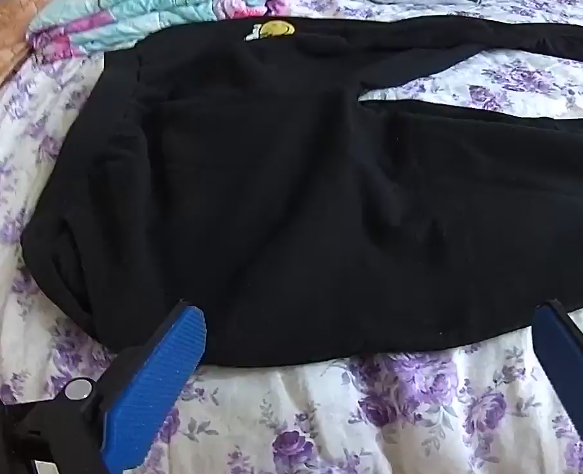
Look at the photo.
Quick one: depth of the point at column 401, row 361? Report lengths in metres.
0.170 m

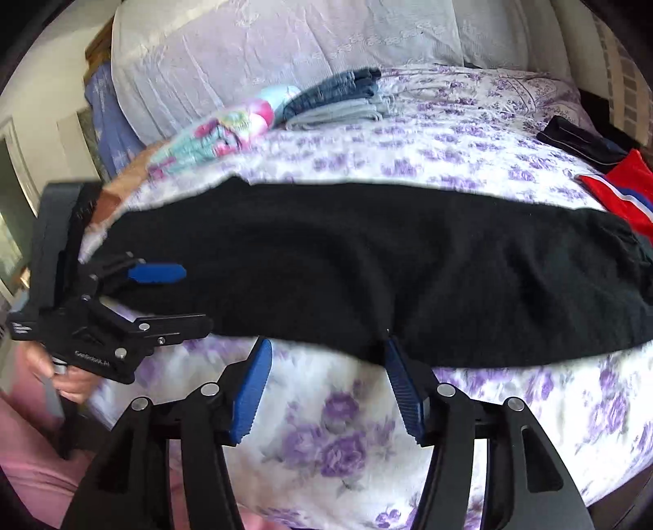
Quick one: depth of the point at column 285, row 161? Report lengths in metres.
0.395 m

